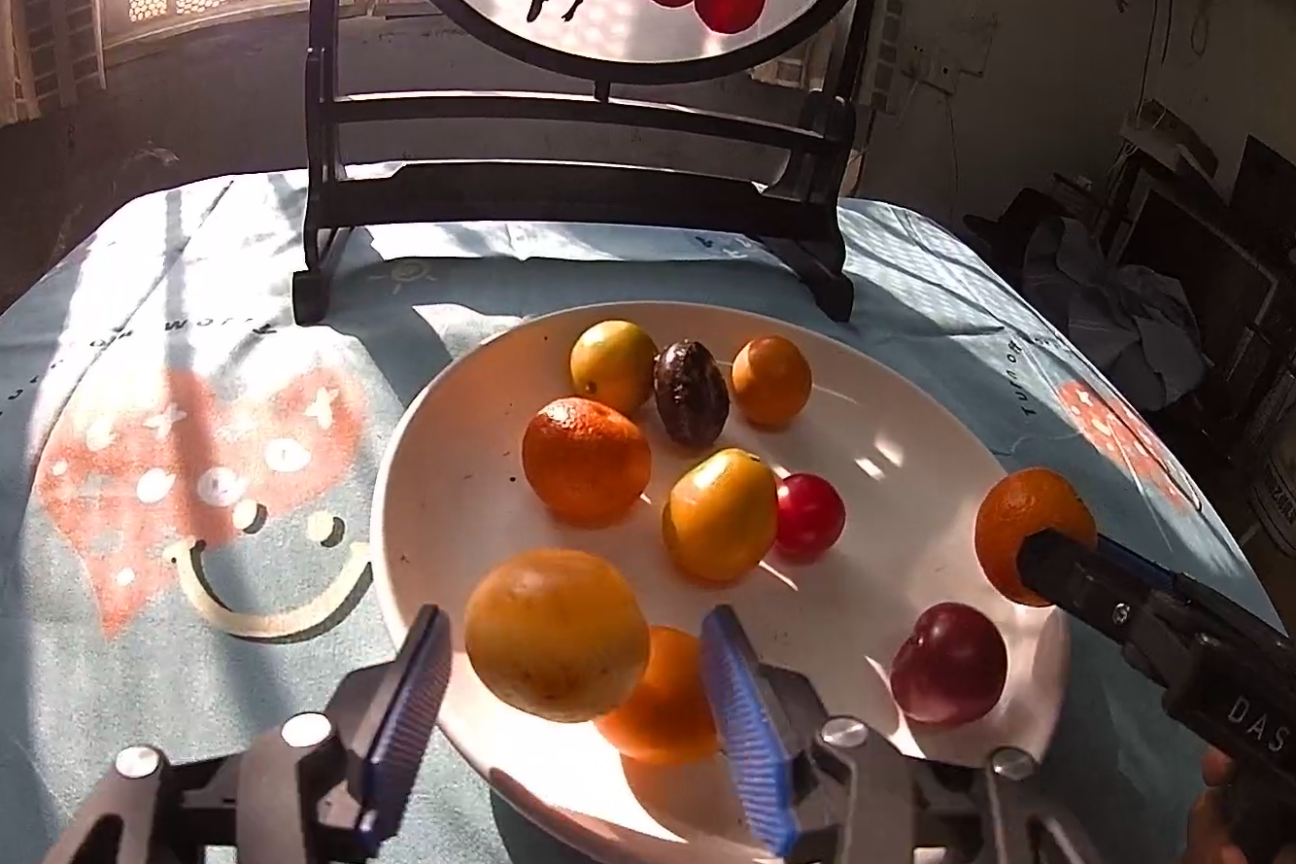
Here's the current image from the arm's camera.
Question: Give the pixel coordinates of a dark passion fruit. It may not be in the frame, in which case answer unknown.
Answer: x=691, y=403

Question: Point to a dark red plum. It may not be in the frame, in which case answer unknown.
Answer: x=949, y=662

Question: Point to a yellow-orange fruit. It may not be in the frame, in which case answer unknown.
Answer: x=557, y=636

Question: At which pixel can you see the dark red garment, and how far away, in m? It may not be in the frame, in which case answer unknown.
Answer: unknown

